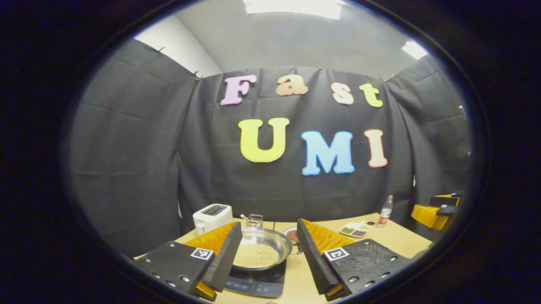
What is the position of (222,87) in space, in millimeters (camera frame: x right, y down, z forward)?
(-452, -718, 1064)

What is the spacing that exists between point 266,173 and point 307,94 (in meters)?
0.768

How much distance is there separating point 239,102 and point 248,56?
2003 mm

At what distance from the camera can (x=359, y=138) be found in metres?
0.843

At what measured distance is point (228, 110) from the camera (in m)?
1.004

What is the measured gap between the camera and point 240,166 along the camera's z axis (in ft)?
3.031

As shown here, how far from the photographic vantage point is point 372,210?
73.4cm

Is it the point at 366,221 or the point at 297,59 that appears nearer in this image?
the point at 366,221

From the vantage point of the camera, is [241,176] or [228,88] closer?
[241,176]

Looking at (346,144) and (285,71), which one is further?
(285,71)

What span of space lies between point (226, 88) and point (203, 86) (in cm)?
32.3

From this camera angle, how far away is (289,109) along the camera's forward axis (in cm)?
95.2

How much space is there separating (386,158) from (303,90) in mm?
914

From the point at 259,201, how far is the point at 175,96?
1.267 m

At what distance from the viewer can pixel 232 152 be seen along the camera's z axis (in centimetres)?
94.3

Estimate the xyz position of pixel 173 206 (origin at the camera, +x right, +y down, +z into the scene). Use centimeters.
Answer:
(-74.9, 45.2, 76.8)

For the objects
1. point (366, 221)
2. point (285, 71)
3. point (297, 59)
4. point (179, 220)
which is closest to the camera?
point (366, 221)

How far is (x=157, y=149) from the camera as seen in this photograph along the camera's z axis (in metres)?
0.732

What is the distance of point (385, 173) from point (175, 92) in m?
1.959

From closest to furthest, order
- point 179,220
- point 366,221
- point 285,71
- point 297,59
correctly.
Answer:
point 366,221 → point 179,220 → point 285,71 → point 297,59

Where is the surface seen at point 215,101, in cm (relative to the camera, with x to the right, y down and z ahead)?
(-48.8, -52.7, 103.7)

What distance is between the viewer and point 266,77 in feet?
3.429

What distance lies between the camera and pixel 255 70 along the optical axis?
1091 millimetres
